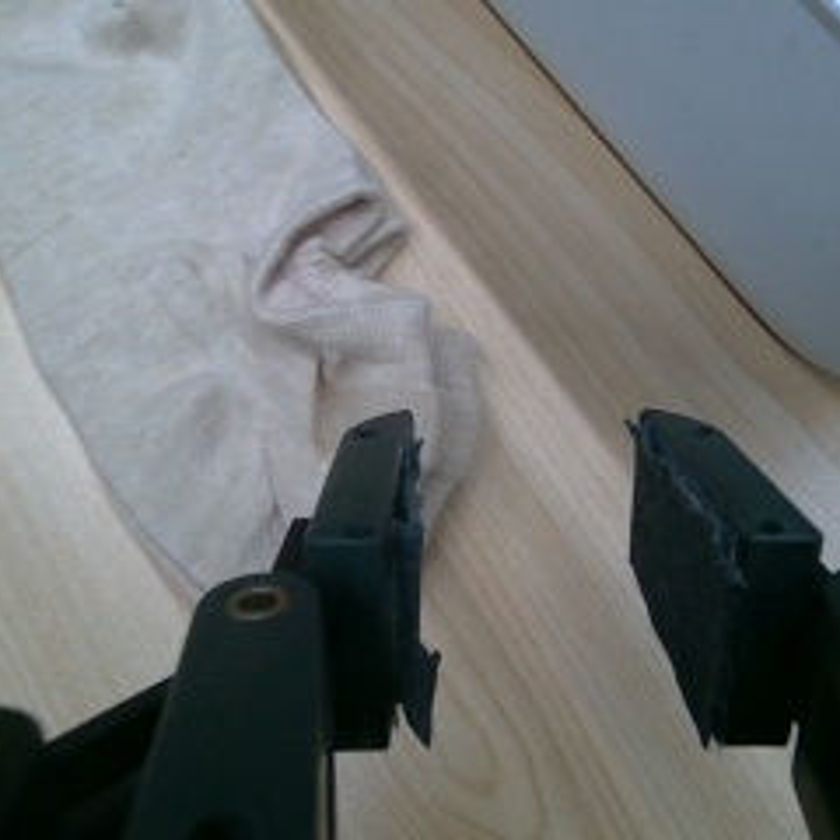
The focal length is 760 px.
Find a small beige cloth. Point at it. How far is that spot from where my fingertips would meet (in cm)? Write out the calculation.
Where the fingertips would meet: at (520, 464), depth ≈ 11.2 cm
Small beige cloth: at (190, 218), depth ≈ 18.0 cm
Forward = object depth − fingertip depth = 18.0 − 11.2 = 6.8 cm
Right of the fingertips ≈ -7.3 cm
Down from the fingertips ≈ -5.4 cm
Total distance = √(forward² + right² + down²) = √(6.8² + (-7.3)² + (-5.4)²) = 11.3 cm
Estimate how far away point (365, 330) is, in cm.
16.5
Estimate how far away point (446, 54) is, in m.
0.191
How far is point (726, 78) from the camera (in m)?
0.124
